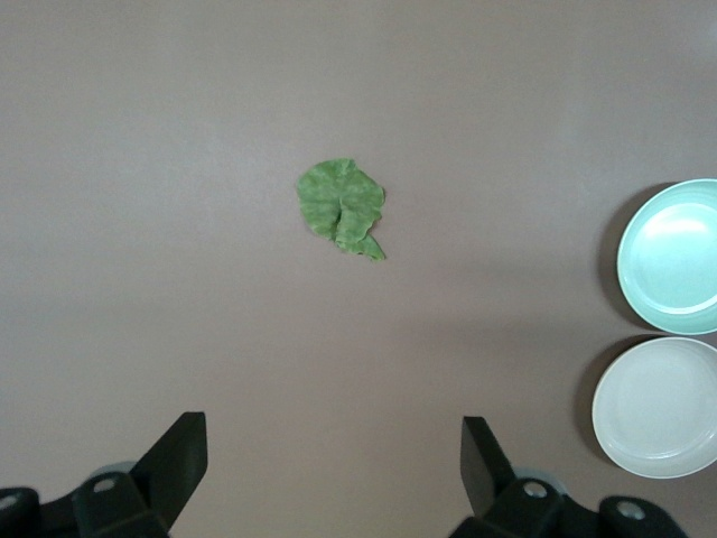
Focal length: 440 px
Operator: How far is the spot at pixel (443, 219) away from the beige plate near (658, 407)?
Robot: 39.1 cm
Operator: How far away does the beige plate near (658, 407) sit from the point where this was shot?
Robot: 58.6 cm
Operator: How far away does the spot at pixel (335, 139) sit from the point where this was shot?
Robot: 56.2 cm
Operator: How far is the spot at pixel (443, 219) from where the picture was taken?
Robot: 57.1 cm
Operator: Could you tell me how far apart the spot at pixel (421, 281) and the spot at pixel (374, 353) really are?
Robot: 11.8 cm
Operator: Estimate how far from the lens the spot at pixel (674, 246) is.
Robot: 55.9 cm
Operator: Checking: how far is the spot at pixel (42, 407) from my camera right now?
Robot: 62.3 cm
